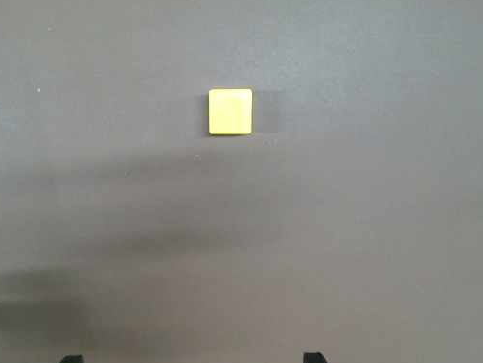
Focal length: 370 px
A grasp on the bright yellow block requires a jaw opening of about 0.050 m.
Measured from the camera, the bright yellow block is 0.435 m away.
